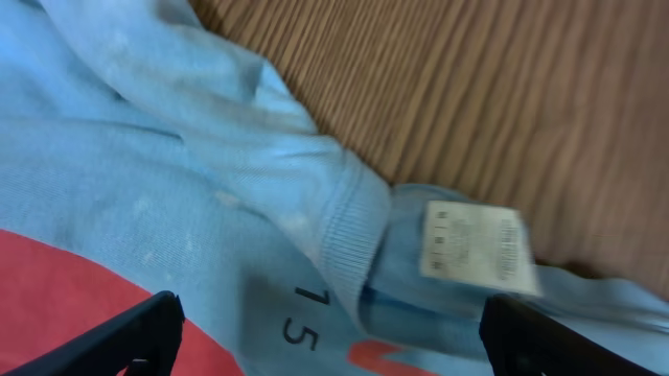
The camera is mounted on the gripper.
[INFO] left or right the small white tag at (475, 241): right
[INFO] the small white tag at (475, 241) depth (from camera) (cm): 11
